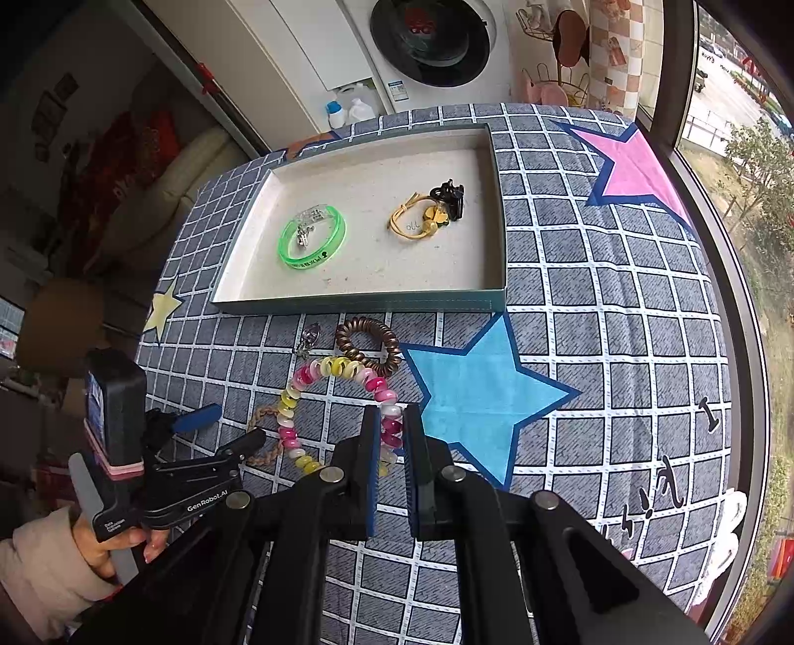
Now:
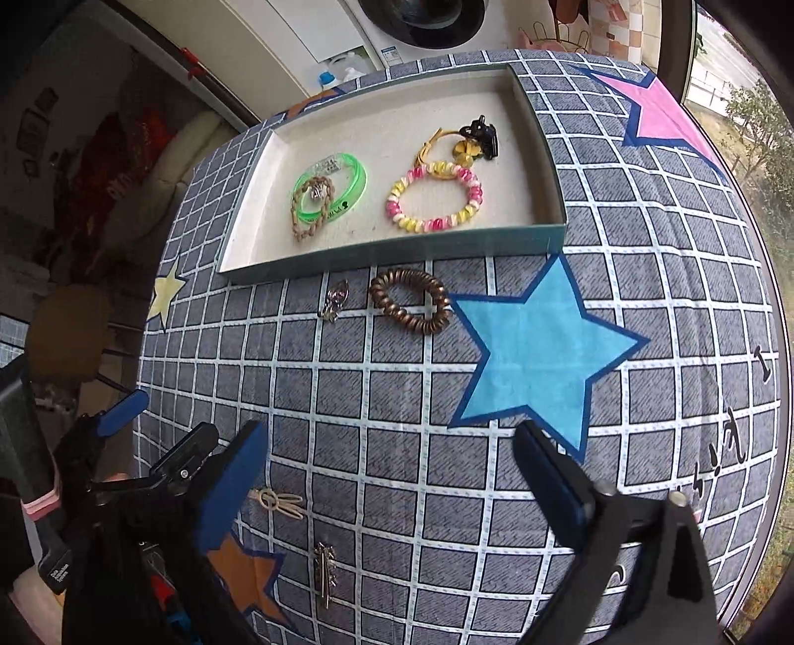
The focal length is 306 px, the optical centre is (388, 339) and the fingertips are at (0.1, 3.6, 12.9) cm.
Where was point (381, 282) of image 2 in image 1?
[345, 328]
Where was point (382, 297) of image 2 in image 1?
[345, 342]
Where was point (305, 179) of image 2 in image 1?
[293, 225]
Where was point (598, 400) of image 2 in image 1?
[524, 443]
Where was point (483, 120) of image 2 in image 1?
[451, 183]
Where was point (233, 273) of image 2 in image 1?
[224, 304]
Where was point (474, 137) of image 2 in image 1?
[442, 199]
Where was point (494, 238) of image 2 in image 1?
[443, 298]
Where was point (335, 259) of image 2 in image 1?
[310, 305]
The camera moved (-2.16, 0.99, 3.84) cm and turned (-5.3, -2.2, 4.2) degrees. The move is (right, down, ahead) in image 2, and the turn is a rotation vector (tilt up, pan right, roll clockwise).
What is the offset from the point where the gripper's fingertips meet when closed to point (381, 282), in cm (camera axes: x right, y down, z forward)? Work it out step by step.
Same point in image 1: (345, 328)
Lens distortion: small
With the camera's turn undone = (345, 328) rotated by (5.3, 2.2, -4.2) degrees = (355, 302)
Disparity in x = 355 - 381 = -26 px
Pixels from centre = 355 - 388 = -33 px
Depth = (focal length · move right - pixels from centre · move ahead) / disparity = (306 · (-2.16) - (-33) · 3.84) / (-26) = (-660.96 - (-126.72)) / (-26) = -534.24 / (-26) = 20.5 cm
Right of the camera = (x - centre x) · depth / focal length = (381 - 388) · 20.5 / 306 = -0.5 cm
Down from the camera = (y - centre y) · depth / focal length = (282 - 339) · 20.5 / 306 = -3.8 cm
From the fingertips = (right, down, depth) - fingertips = (-0.5, -3.8, 20.5) - (0.1, 3.6, 12.9) = (-0.6, -7.4, 7.6) cm
Between the fingers? no
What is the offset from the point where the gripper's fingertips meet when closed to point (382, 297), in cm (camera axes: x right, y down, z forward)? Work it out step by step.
Same point in image 1: (345, 342)
Lens distortion: small
With the camera's turn undone = (345, 342) rotated by (5.3, 2.2, -4.2) degrees = (356, 316)
Disparity in x = 356 - 382 = -26 px
Pixels from centre = 356 - 388 = -32 px
Depth = (focal length · move right - pixels from centre · move ahead) / disparity = (306 · (-2.16) - (-32) · 3.84) / (-26) = (-660.96 - (-122.88)) / (-26) = -538.08 / (-26) = 20.7 cm
Right of the camera = (x - centre x) · depth / focal length = (382 - 388) · 20.7 / 306 = -0.4 cm
Down from the camera = (y - centre y) · depth / focal length = (297 - 339) · 20.7 / 306 = -2.8 cm
From the fingertips = (right, down, depth) - fingertips = (-0.4, -2.8, 20.7) - (0.1, 3.6, 12.9) = (-0.5, -6.4, 7.8) cm
Between the fingers? no
